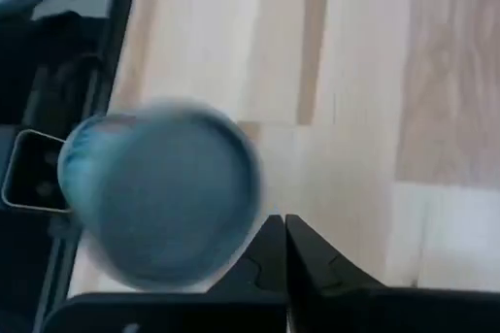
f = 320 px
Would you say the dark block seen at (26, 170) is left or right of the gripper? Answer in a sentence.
In this image, the dark block seen at (26, 170) sits on the gripper's left.
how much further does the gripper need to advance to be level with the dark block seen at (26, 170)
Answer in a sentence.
Along the tool axis, the dark block seen at (26, 170) sits beyond the tool tip by 6.4 cm.
